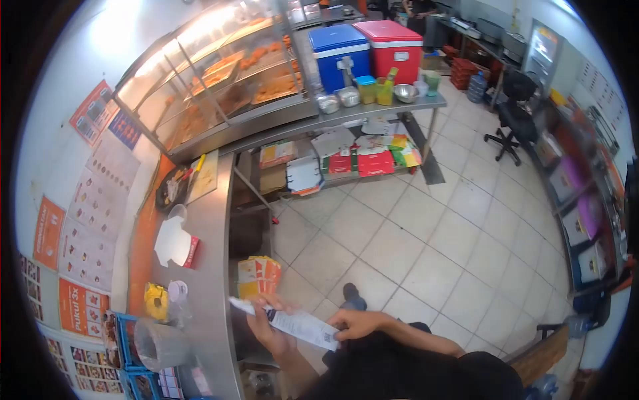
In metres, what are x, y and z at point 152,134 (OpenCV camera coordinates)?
(-1.251, -0.521, 0.965)

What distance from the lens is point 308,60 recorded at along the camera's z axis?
1242 millimetres

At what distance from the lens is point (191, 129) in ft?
3.80

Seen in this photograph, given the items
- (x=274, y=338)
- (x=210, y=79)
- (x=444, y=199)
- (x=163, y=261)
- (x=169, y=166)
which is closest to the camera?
(x=274, y=338)

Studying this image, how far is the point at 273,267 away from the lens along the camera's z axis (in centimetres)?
150.5

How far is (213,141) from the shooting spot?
114.0 cm

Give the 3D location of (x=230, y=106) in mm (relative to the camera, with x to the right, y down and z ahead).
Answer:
(-626, -640, 1064)

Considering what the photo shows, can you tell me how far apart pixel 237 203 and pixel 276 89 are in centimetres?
123.9

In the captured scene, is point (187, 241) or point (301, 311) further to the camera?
point (301, 311)

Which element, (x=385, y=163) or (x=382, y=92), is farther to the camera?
(x=385, y=163)

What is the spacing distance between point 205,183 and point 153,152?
68.8 cm

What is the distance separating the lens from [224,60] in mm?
995

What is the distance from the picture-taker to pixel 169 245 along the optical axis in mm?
818

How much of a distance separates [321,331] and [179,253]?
882mm

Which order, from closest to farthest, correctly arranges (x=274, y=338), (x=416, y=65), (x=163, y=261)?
(x=274, y=338) → (x=163, y=261) → (x=416, y=65)

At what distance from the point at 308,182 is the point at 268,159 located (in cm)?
49.9

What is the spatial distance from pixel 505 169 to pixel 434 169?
0.98 meters

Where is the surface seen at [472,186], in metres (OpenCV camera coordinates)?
(1.409, -0.212, 1.654)

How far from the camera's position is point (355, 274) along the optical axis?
4.997ft

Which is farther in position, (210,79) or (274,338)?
(210,79)

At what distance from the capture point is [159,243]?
0.80 meters

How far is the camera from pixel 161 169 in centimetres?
111.8

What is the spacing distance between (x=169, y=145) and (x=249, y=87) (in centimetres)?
71.8
